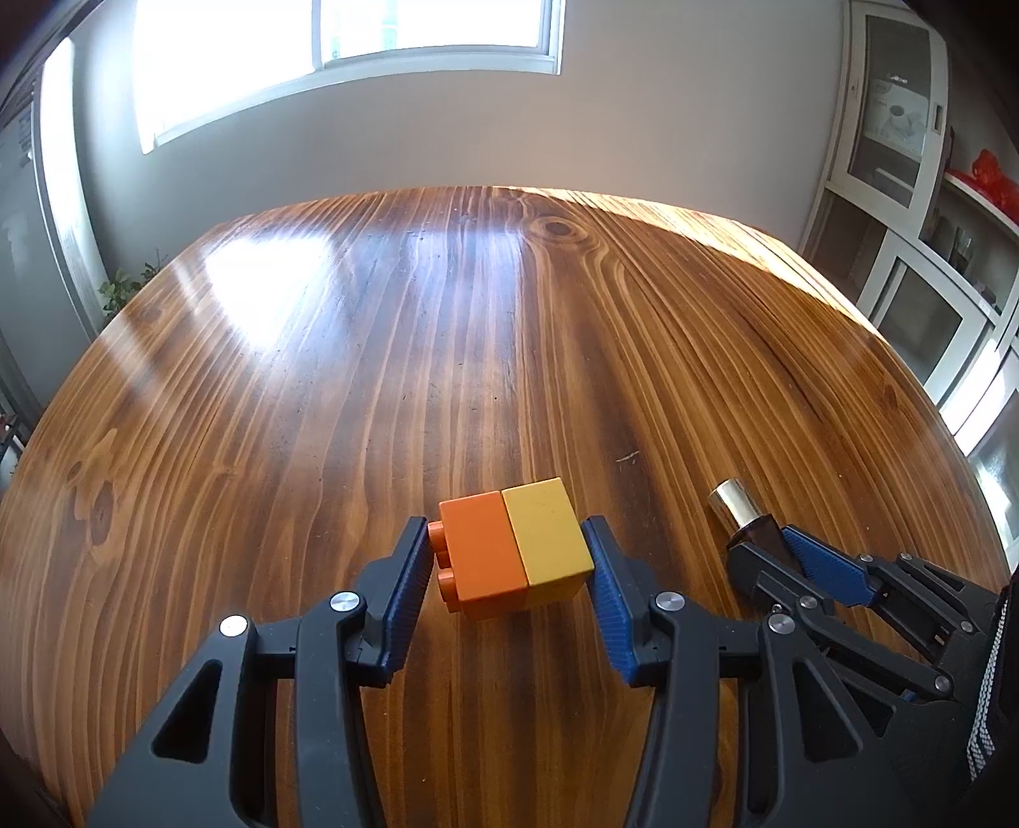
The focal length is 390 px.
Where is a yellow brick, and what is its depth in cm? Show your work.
Pixel: (549, 541)
Edges: (518, 548), (582, 534)
Size in pixels = √((582 - 518)² + (548 - 534)²) = 66 px
Actual size ≈ 1.8 cm
Distance from the camera = focal length × actual size / size in pixels = 390 × 1.8 / 66 = 10.6 cm
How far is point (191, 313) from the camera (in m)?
0.272
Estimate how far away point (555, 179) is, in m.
0.939
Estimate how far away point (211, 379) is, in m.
0.211
